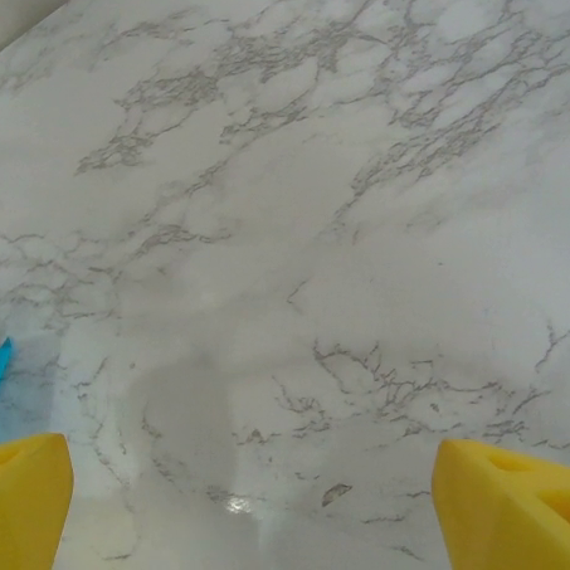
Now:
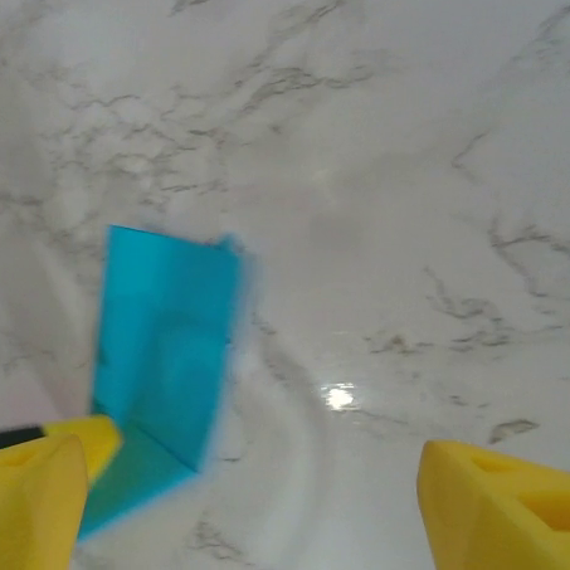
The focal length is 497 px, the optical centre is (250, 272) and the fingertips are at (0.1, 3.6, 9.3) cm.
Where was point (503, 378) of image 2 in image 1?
[328, 454]
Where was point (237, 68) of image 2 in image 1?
[130, 221]
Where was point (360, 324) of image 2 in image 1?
[228, 423]
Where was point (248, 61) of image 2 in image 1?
[139, 216]
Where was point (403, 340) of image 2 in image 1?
[260, 432]
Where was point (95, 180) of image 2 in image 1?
out of view
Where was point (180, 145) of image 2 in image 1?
[80, 279]
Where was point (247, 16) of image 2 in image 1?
[139, 183]
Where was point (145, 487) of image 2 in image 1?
out of view
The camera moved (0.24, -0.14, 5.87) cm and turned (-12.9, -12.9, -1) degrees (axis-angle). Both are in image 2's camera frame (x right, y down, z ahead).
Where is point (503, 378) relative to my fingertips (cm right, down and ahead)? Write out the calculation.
In image 1: (328, 454)
Lens distortion: small
Corrected for the turn = (328, 454) rotated by (12.9, 12.9, 1) degrees = (439, 344)
Parallax in x = 439 − 503 = -64 px
Pixels from centre = 439 − 250 = 189 px
Depth = (focal length × move right − pixels from centre × move ahead) ÷ parallax = (497 × 0.24 − 189 × 5.87) ÷ (-64) = (119.28 − 1109.43) ÷ (-64) = -990.15 ÷ (-64) = 15.5 cm
Right of the camera = (x − centre x) × depth ÷ focal length = (503 − 250) × 15.5 ÷ 497 = 7.9 cm
Down from the camera = (y − centre y) × depth ÷ focal length = (378 − 272) × 15.5 ÷ 497 = 3.3 cm
From the fingertips = (right, down, depth) − fingertips = (7.9, 3.3, 15.5) − (0.1, 3.6, 9.3) = (7.8, -0.3, 6.2) cm
If I closed now, would that point be between the fingertips? no
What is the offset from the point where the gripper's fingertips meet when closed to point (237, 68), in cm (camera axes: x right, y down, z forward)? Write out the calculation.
In image 1: (130, 221)
Lens distortion: small
Corrected for the turn = (130, 221) rotated by (12.9, 12.9, 1) degrees = (243, 105)
Parallax in y = 105 − 68 = 37 px
Pixels from centre = 105 − 272 = -167 px
Depth = (focal length × move down − pixels from centre × move ahead) ÷ parallax = (497 × (-0.14) − (-167) × 5.87) ÷ 37 = (-69.58 − (-980.29)) ÷ 37 = 910.71 ÷ 37 = 24.6 cm
Right of the camera = (x − centre x) × depth ÷ focal length = (237 − 250) × 24.6 ÷ 497 = -0.6 cm
Down from the camera = (y − centre y) × depth ÷ focal length = (68 − 272) × 24.6 ÷ 497 = -10.1 cm
From the fingertips = (right, down, depth) − fingertips = (-0.6, -10.1, 24.6) − (0.1, 3.6, 9.3) = (-0.7, -13.7, 15.3) cm
If I closed now, would that point be between the fingertips? no
